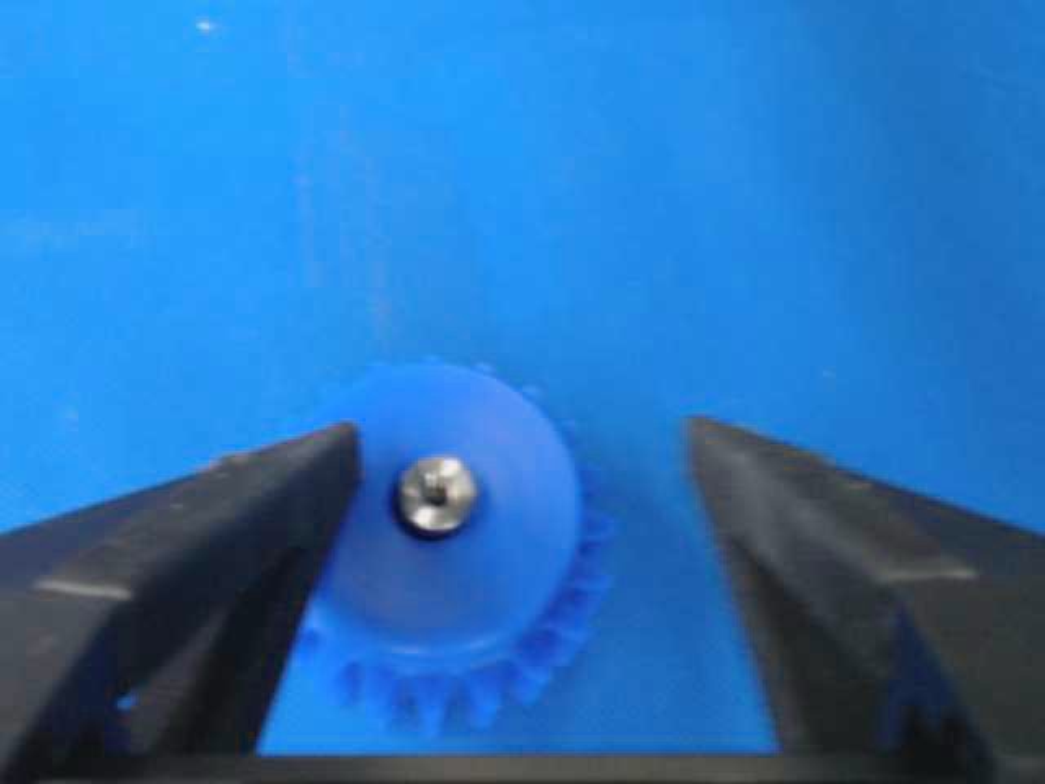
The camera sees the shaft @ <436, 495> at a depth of 15.9 centimetres.
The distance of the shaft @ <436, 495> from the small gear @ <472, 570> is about 1.2 centimetres.
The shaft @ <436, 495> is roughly 1.2 centimetres across.
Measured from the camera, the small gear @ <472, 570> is 15.8 centimetres away.
